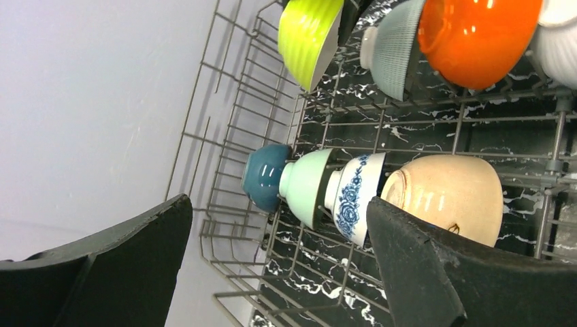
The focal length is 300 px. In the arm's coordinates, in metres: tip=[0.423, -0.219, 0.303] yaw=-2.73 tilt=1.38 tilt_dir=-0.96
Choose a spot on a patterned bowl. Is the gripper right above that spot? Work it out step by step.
Patterned bowl: at (354, 197)
Spot straight below the gripper: (464, 253)
Error right in the picture ≈ -0.060 m
Error up in the picture ≈ 0.052 m
Picture right, in the arm's axes = (cos(yaw), sin(yaw)) = (cos(-2.73), sin(-2.73)) = (-0.916, -0.400)
Picture up, in the arm's axes = (-sin(yaw), cos(yaw)) = (0.400, -0.916)
Move = error right × picture right + error up × picture up = -0.060 × (-0.916, -0.400) + 0.052 × (0.400, -0.916) = (0.076, -0.024) m
Target = tip + move = (0.423, -0.219) + (0.076, -0.024) = (0.499, -0.243) m
Length of the move = √(0.076² + (-0.024)²) = 0.080 m
Lined up (within 0.02 m)? 0.080 ≥ 0.02, so no
